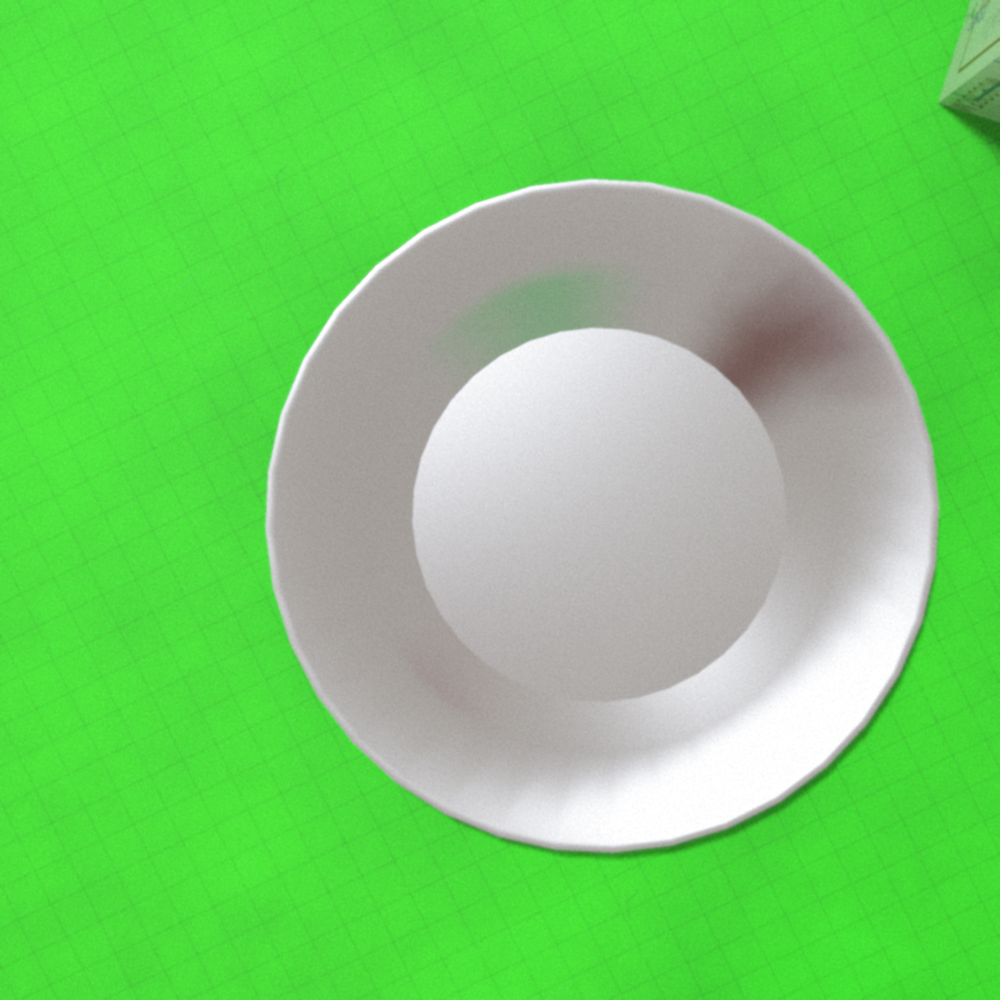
distance camera the spot at pixel (87,969) 0.661m
what depth is the plate seen at (602,516) at 0.652m
Can you tell how far the spot at pixel (546,356) is from the camera? 0.651m
Give me the depth of the spot at pixel (740,658). 0.652m
What's the distance between the spot at pixel (159,768) and the plate seen at (602,516)? 0.167m
